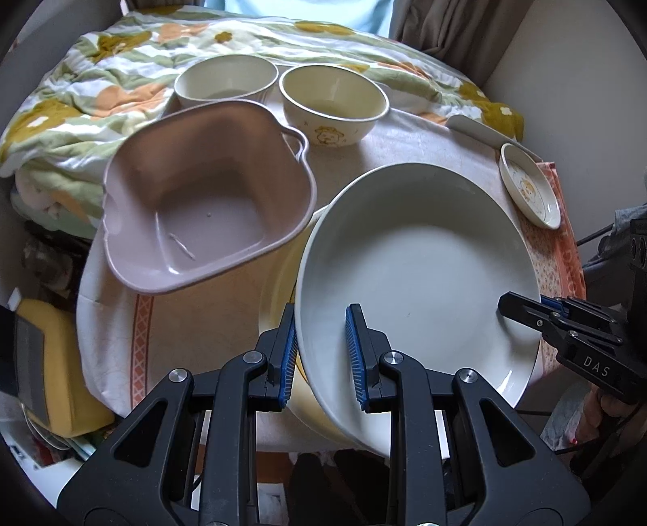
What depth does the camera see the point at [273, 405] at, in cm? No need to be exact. 7 centimeters
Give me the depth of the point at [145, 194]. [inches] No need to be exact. 7 inches
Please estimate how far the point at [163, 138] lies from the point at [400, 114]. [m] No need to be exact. 0.31 meters
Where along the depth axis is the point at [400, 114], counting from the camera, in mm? 318 millimeters
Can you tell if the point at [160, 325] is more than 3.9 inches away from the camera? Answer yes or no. Yes
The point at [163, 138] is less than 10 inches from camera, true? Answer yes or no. Yes
